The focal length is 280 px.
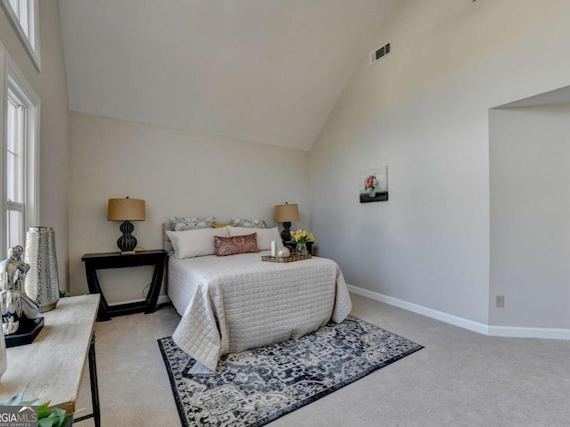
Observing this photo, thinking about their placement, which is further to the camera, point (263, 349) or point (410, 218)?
point (410, 218)

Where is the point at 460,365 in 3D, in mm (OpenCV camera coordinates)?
(1345, 1165, 2109)

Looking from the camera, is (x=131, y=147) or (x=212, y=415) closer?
(x=212, y=415)

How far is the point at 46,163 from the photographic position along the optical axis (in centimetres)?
240

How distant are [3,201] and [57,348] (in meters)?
0.99

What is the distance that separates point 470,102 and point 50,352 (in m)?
3.56

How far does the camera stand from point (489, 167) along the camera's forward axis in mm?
2627

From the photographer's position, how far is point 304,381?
197 centimetres

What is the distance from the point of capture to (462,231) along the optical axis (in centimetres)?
285

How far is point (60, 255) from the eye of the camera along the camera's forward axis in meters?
2.86

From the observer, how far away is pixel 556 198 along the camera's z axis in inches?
99.1

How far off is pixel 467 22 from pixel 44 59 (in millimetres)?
3845

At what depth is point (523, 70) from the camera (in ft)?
7.78

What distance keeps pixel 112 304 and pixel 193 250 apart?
47.9 inches

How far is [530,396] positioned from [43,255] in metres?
2.91

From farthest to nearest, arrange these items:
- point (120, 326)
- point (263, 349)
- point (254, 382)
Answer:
point (120, 326)
point (263, 349)
point (254, 382)

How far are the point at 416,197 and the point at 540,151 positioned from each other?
1.17m

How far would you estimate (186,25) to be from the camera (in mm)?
3053

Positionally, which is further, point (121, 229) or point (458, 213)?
point (121, 229)

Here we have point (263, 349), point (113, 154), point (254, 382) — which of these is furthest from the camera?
point (113, 154)

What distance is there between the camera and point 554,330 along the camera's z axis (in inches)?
99.9

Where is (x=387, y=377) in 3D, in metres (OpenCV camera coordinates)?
(0.73, 1.17, 1.99)

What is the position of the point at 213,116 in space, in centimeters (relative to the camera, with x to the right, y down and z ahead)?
(-100, -138, 403)
